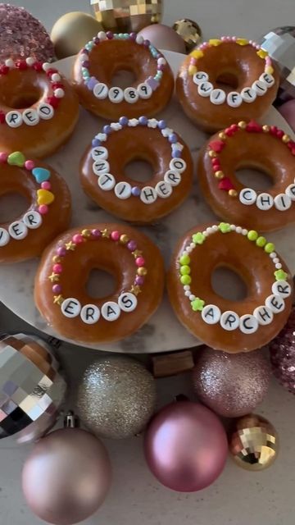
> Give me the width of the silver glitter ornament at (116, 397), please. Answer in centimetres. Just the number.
5.7
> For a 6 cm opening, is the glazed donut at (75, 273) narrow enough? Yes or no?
No
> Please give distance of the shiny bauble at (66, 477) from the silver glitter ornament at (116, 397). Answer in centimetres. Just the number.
6.3
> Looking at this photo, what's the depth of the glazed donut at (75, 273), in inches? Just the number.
24.3
